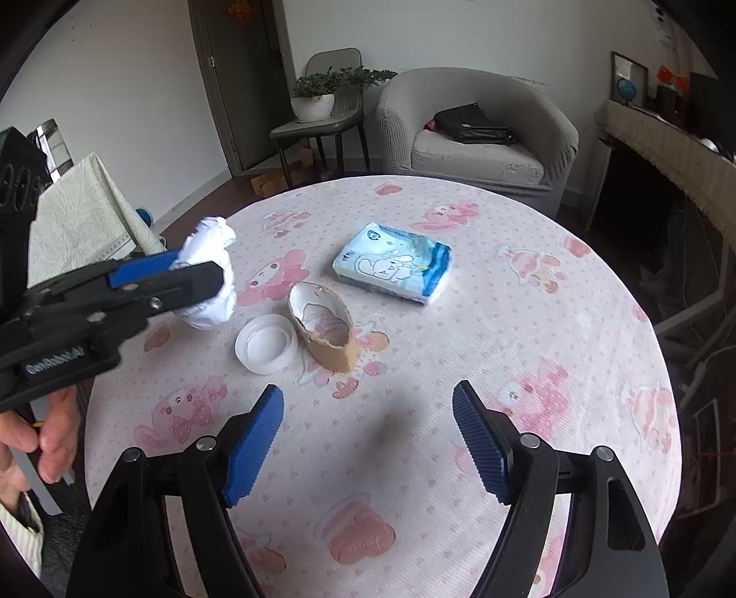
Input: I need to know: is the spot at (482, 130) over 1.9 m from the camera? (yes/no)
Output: No.
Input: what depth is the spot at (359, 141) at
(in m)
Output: 1.484
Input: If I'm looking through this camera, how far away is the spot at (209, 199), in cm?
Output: 180.5
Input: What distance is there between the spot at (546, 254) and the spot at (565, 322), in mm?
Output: 77
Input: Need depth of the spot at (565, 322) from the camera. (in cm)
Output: 16.0
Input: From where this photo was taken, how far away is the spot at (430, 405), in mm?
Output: 139
